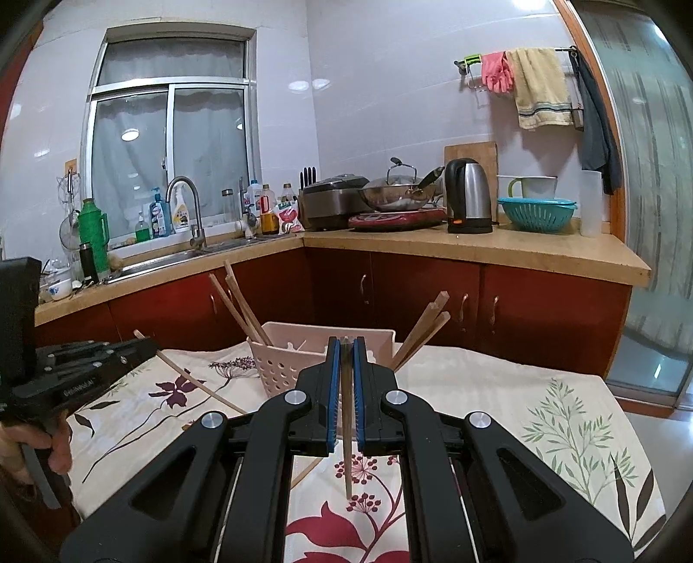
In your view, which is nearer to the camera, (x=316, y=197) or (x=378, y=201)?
(x=378, y=201)

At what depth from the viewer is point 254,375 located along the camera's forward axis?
0.485 metres

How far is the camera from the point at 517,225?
755 mm

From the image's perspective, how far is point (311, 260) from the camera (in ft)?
3.508

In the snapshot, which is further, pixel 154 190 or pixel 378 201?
pixel 154 190

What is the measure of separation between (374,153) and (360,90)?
432 millimetres

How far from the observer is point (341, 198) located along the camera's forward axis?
111.2cm

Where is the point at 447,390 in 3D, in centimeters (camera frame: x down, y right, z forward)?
(18.4, 16.6, 39.4)

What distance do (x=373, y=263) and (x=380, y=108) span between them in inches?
38.84

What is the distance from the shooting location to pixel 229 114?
1.409 m

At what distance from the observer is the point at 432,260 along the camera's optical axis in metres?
0.659

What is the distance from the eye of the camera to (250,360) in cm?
56.8

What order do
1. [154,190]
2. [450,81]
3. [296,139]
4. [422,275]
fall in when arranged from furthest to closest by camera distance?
[296,139]
[154,190]
[450,81]
[422,275]

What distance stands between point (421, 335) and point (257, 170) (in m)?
1.578

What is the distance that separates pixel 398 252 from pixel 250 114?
1.433 m

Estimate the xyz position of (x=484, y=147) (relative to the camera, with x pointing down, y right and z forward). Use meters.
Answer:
(-0.552, 0.573, 0.917)

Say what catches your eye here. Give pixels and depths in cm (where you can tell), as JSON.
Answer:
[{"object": "rice cooker", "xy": [331, 199], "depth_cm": 110.9}, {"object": "L-shaped wooden counter", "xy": [498, 249], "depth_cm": 51.6}, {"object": "steel sink", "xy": [173, 260]}, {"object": "cream floral cloth", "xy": [542, 390], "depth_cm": 32.9}, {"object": "electric kettle", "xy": [468, 195], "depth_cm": 69.0}, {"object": "teal colander", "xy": [537, 212], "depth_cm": 64.4}]

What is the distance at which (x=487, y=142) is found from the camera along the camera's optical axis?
91.0cm
